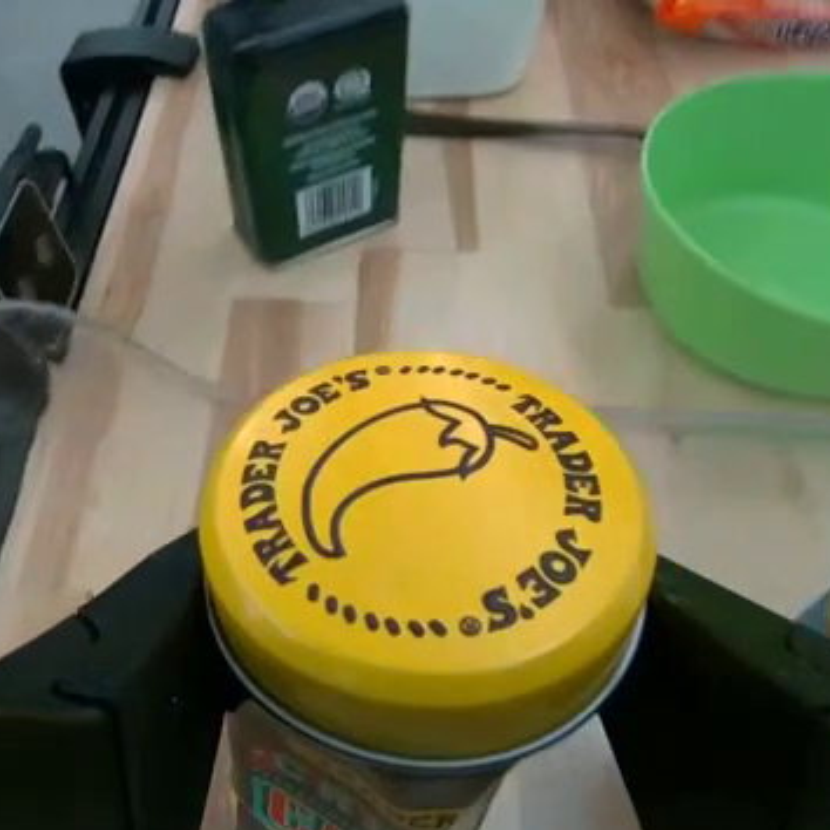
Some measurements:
Planning a pinch grasp: is the yellow lid @ 427,549 narrower than the 1.8 cm finger gap?
A. Yes
B. No
B
For this image, determine the depth of the yellow lid @ 427,549.
A. 7.4 cm
B. 2.7 cm
C. 4.5 cm
D. 12.3 cm
A
